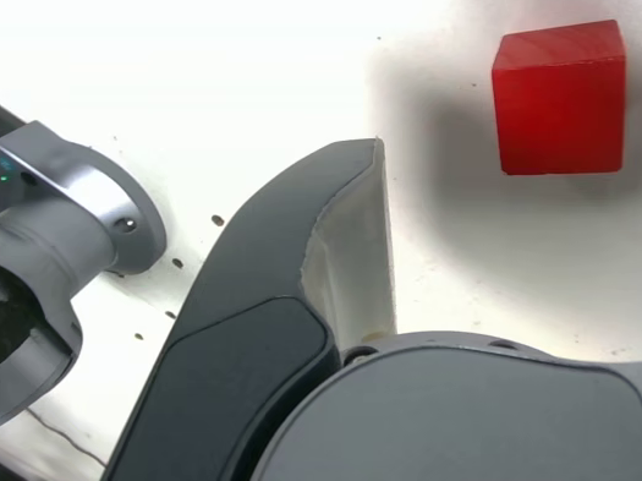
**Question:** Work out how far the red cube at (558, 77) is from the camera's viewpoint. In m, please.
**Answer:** 0.149 m

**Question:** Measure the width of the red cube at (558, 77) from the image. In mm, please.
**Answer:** 39 mm

